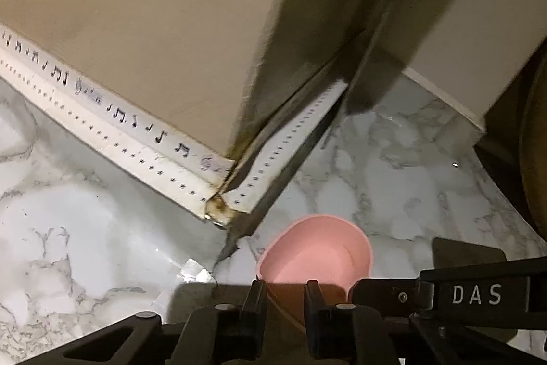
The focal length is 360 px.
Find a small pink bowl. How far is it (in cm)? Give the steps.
Position in the image: (324, 248)
Endpoints: (274, 303), (358, 227)
Apparent size = sqrt((358 - 274)^2 + (303 - 227)^2) = 113 px
Actual size: about 6.5 cm
Depth = focal length * actual size / apparent size = 360 * 6.5 / 113 = 20.7 cm
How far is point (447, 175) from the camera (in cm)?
34.5
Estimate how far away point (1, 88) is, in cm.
19.3
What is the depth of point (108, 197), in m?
0.20
